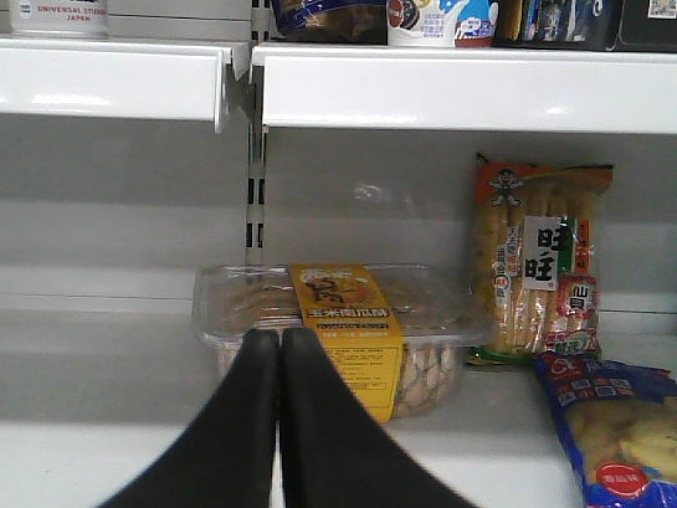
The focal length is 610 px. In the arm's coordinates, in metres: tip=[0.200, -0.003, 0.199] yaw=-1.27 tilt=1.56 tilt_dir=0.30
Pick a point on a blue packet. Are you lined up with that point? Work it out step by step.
Blue packet: pixel (611, 408)
Spot straight below the gripper: below the image
Gap right in the image: about 0.261 m
Gap up in the image: about 0.277 m
Image right, in the arm's axes = (cos(yaw), sin(yaw)) = (cos(-1.27), sin(-1.27)) = (0.296, -0.955)
Image up, in the arm's axes = (-sin(yaw), cos(yaw)) = (0.955, 0.296)
Move = gap right * image right + gap up * image up = 0.261 * (0.296, -0.955) + 0.277 * (0.955, 0.296) = (0.342, -0.167) m
Target = tip + move = (0.200, -0.003) + (0.342, -0.167) = (0.542, -0.170) m
Distance to move = sqrt(0.342^2 + (-0.167)^2) = 0.381 m
Lined up (within 0.02 m)? 0.381 >= 0.02, so no
